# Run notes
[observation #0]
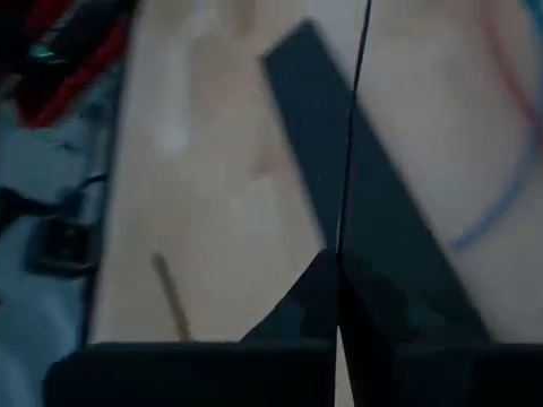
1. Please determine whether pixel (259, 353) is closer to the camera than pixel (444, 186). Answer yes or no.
yes
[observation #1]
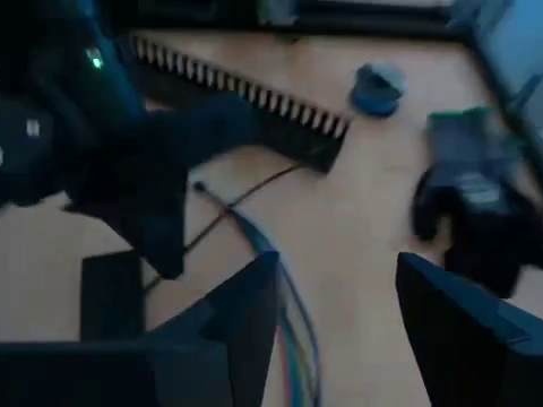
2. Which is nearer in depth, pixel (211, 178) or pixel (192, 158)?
pixel (192, 158)
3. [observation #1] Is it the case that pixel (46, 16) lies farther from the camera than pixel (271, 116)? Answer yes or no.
no
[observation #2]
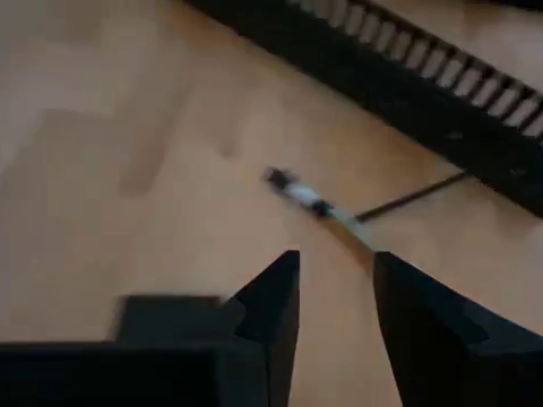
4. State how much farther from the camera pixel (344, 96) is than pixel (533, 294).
2.9 in
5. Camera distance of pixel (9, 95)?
10.5 in
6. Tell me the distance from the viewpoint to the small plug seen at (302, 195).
9.2 in
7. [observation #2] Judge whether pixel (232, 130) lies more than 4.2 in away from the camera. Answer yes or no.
yes
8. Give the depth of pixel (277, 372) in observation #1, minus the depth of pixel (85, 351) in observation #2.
10.9 in
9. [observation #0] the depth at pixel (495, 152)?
6.3 in
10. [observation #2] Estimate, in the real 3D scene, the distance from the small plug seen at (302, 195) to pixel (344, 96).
3.8 in
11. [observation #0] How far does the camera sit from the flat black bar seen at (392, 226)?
7.0 in
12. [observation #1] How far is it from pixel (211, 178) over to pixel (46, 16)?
9.5 in
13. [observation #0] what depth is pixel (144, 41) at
19.9 in
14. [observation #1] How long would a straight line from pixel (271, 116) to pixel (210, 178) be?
4.2 in
